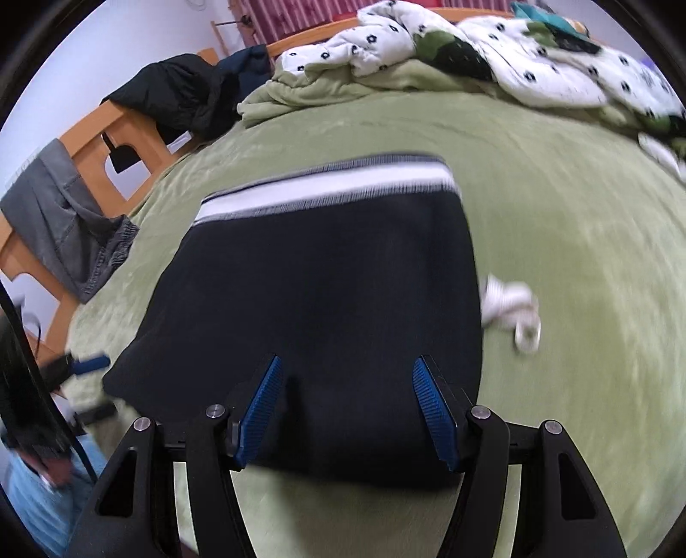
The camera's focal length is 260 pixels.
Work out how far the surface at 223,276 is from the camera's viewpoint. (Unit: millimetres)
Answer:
approx. 217 millimetres
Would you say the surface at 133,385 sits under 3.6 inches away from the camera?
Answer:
no
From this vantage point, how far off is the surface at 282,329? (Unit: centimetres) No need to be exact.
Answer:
approx. 17 centimetres
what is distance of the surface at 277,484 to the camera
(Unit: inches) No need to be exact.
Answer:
approx. 5 inches
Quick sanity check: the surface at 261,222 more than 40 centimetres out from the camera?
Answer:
no
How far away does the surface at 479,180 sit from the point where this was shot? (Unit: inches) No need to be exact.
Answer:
approx. 10 inches
